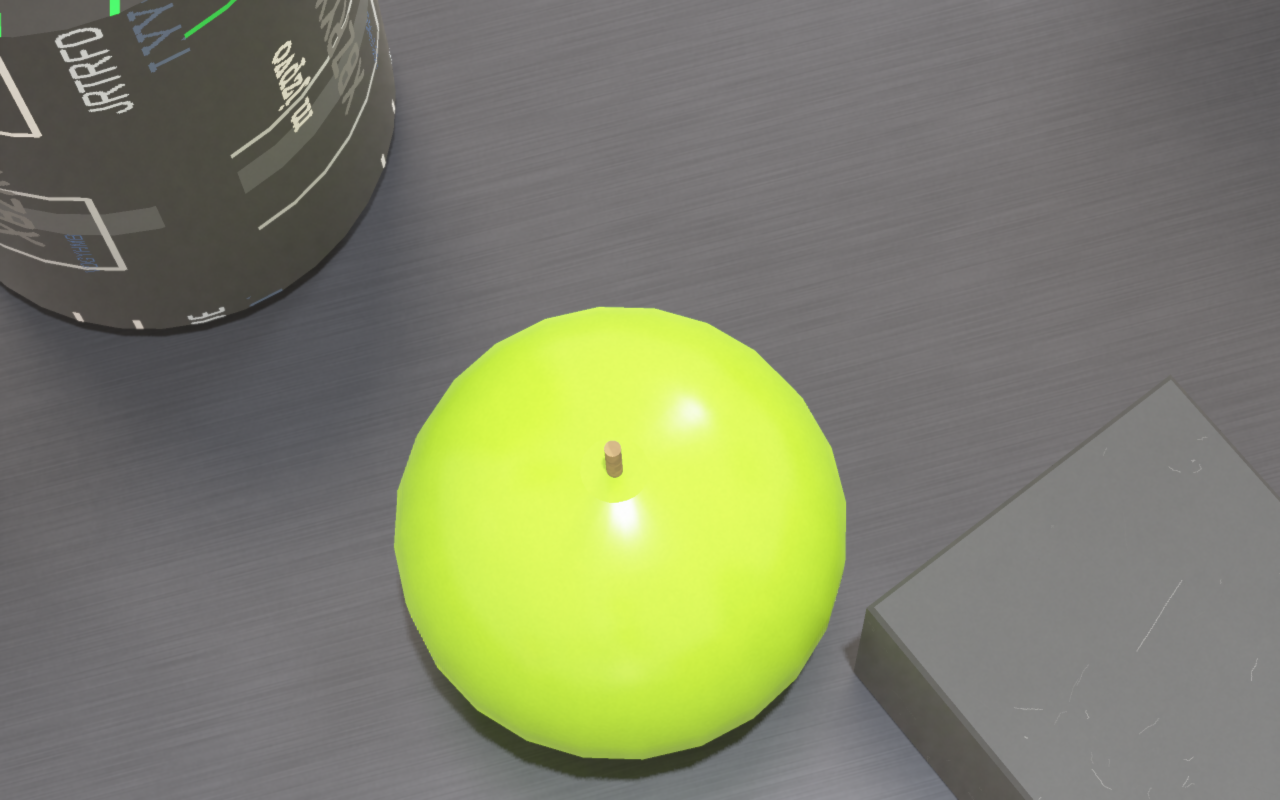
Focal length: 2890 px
Input: From where this photo was taken, how far away is the spot at pixel (x=203, y=248) in inches? Reply in plain English.
Output: From where the picture was taken, the spot at pixel (x=203, y=248) is about 18.6 inches away.
Input: Give me the depth of the spot at pixel (x=1041, y=634). Report lengths in inches. Reply in plain English.
Output: In camera coordinates, the spot at pixel (x=1041, y=634) has a depth of 17.3 inches.
Input: Tell me how far into the scene the spot at pixel (x=529, y=348) sits, measured from the camera. Report lengths in inches. Reply in plain English.
Output: The camera is separated from the spot at pixel (x=529, y=348) by 17.5 inches.
Input: What is the distance between the camera and the spot at pixel (x=1007, y=746) in inches? Reply in plain English.
Output: The camera is separated from the spot at pixel (x=1007, y=746) by 17.1 inches.
Input: Let me know the depth of the spot at pixel (x=904, y=679). Report lengths in inches. Reply in plain English.
Output: As far as I can tell, the spot at pixel (x=904, y=679) is 17.8 inches from the camera.
Input: How much distance separates the camera from the spot at pixel (x=198, y=85) in inches? Reply in plain English.
Output: From the lens, the spot at pixel (x=198, y=85) is about 16.6 inches away.
